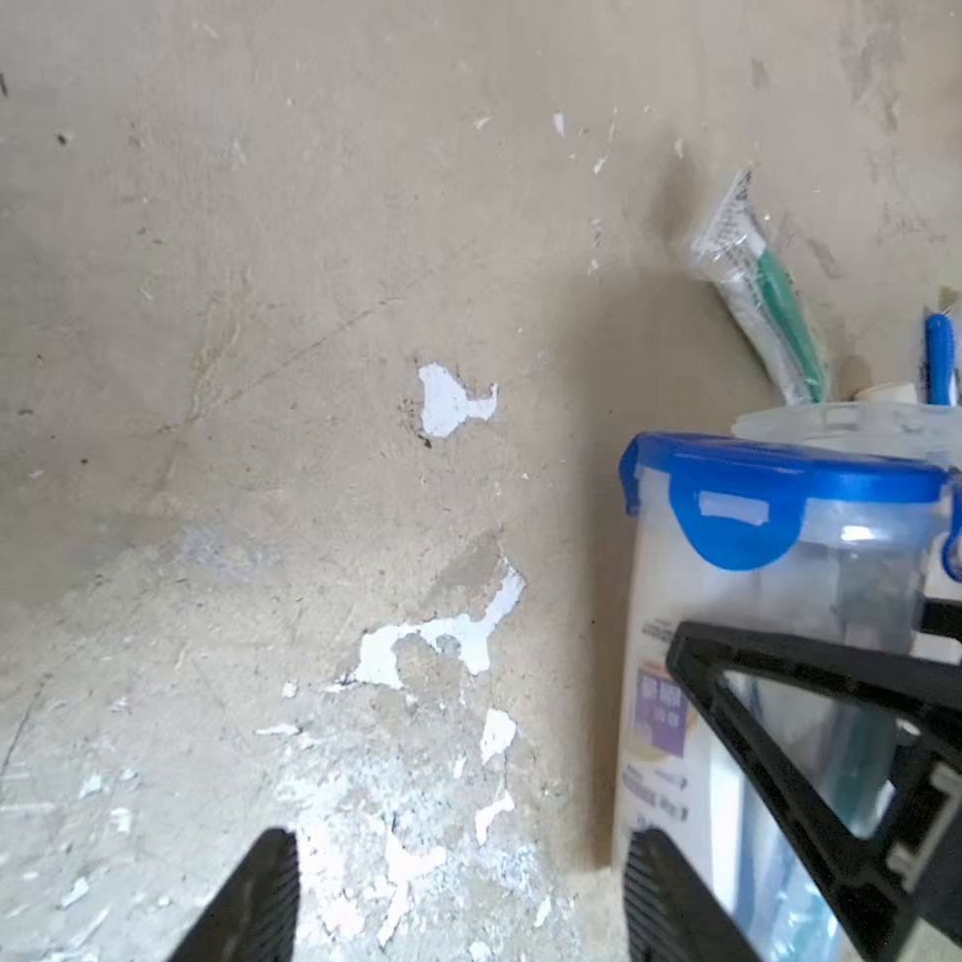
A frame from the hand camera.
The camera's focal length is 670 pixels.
**Determine the left-right offset of the lid located at (772, 474) from the fingertips. Use a full sentence.**
The left-right offset of the lid located at (772, 474) with respect to the end effector is 3.1 inches right.

**What is the forward (approach-axis) distance from the jaw tips to the lid located at (772, 474)? Use a full sentence.**
Counting only the direction the gripper points, the lid located at (772, 474) is ahead of the jaw tips by 3.7 inches.

